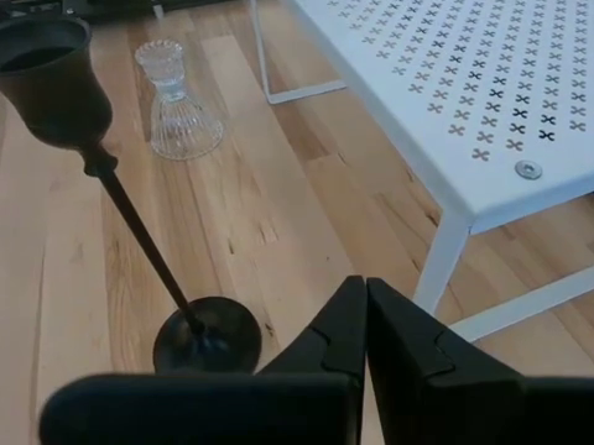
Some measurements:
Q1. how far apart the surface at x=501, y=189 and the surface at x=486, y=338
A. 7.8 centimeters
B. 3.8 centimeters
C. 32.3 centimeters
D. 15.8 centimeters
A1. D

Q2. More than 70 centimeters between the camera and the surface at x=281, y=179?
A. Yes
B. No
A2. B

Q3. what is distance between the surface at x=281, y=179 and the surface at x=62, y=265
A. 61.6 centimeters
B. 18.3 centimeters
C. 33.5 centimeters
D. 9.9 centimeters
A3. B

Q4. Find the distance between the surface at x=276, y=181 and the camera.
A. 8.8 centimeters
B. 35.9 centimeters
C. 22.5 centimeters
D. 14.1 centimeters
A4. B

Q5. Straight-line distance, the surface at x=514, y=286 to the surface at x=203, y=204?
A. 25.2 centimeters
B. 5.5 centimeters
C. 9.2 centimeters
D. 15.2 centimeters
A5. A

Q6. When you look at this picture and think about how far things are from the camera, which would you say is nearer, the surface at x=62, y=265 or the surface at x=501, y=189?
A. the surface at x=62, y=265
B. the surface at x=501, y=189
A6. B

